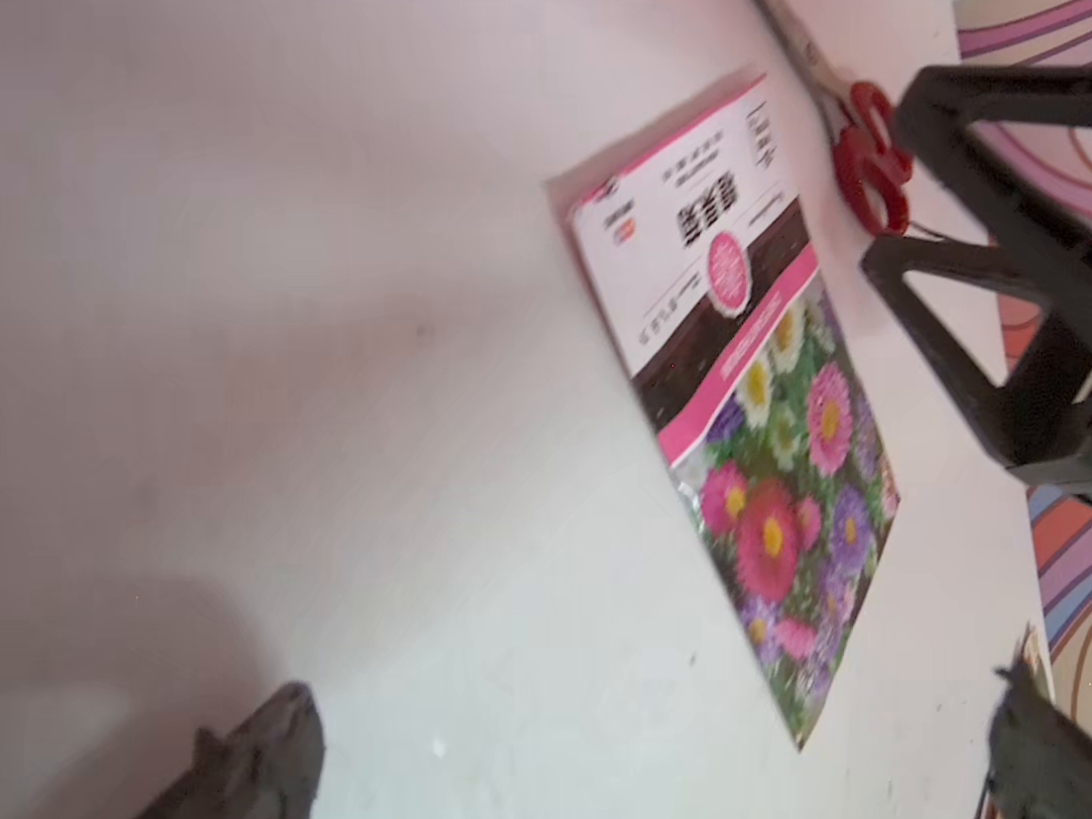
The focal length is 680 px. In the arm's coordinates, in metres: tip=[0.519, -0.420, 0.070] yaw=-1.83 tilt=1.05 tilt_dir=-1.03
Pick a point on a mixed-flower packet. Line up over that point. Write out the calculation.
Mixed-flower packet: at (692, 237)
Going straight down, the gripper lands at: (453, 670)
Offset right in the picture: about 0.070 m
Offset up in the picture: about 0.096 m
Picture right, in the arm's axes = (cos(yaw), sin(yaw)) = (cos(-1.83), sin(-1.83)) = (-0.256, -0.967)
Picture up, in the arm's axes = (-sin(yaw), cos(yaw)) = (0.967, -0.256)
Move = offset right * picture right + offset up * picture up = 0.070 * (-0.256, -0.967) + 0.096 * (0.967, -0.256) = (0.075, -0.092) m
Target = tip + move = (0.519, -0.420) + (0.075, -0.092) = (0.594, -0.512) m
Distance to move = sqrt(0.075^2 + (-0.092)^2) = 0.119 m
Lined up before moving (within 0.02 m)? 0.119 >= 0.02, so no
